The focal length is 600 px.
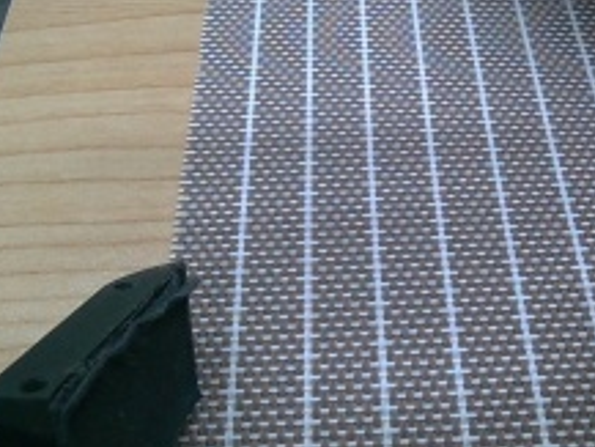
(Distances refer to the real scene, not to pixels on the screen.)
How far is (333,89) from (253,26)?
1.14 inches

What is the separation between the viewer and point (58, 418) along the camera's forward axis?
0.061m

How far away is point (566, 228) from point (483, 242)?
0.054 ft

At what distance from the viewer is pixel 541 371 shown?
0.310ft

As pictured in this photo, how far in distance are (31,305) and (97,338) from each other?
5.2 cm

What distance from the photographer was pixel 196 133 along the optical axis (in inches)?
5.24

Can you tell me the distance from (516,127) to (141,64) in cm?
8.7

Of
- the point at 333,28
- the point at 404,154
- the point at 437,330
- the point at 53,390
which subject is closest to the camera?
the point at 53,390

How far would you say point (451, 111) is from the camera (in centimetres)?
12.8

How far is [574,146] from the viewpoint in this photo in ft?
0.389

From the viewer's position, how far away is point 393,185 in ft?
0.391

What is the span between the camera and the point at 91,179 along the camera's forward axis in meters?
0.131

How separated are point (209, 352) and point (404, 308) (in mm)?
35

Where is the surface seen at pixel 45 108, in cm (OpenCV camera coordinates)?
(-5.5, -2.5, 14.4)

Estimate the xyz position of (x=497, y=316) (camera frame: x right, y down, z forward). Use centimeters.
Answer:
(3.5, 1.6, 10.1)

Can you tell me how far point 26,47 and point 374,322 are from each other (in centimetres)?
11.0

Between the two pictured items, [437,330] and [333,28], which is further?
[333,28]

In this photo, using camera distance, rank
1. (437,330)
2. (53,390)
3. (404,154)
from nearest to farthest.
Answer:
(53,390) < (437,330) < (404,154)

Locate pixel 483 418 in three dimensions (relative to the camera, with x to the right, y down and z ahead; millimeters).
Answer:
(30, 32, 92)

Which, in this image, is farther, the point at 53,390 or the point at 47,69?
the point at 47,69

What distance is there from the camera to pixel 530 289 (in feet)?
0.337

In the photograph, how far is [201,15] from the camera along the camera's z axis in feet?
0.506

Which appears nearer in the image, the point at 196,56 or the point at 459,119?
the point at 459,119
